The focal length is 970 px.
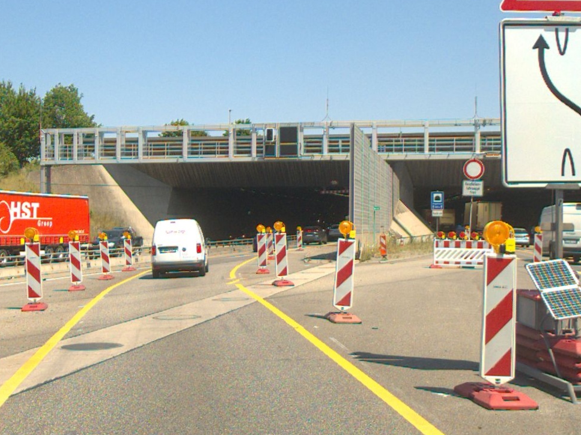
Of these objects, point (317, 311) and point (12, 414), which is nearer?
point (12, 414)

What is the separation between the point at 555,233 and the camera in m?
44.0

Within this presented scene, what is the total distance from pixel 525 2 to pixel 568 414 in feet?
13.4

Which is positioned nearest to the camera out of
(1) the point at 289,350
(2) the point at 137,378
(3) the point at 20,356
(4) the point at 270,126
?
(2) the point at 137,378

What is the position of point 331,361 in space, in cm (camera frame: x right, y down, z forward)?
(44, 151, 1078)

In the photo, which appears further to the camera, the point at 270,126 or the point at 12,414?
the point at 270,126

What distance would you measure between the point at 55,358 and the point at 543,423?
5.37 metres

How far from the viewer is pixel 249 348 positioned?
11.8m

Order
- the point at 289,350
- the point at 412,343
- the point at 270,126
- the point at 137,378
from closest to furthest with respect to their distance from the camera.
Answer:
the point at 137,378, the point at 289,350, the point at 412,343, the point at 270,126

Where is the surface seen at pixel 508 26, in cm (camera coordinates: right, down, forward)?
(217, -183, 1004)

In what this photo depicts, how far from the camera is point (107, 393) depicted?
27.7ft

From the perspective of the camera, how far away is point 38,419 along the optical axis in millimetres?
7244

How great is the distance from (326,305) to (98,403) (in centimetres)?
1029

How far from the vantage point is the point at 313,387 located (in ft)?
29.5

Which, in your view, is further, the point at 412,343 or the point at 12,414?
the point at 412,343

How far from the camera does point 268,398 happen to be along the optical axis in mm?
8515

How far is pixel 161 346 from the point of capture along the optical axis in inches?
458

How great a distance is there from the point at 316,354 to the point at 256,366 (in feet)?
3.82

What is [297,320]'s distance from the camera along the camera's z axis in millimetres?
15100

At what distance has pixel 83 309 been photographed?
58.3 ft

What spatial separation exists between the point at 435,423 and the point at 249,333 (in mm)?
5927

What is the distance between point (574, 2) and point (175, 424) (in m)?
5.90

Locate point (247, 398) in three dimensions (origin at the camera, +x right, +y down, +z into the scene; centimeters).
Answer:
(-38, 150, 842)
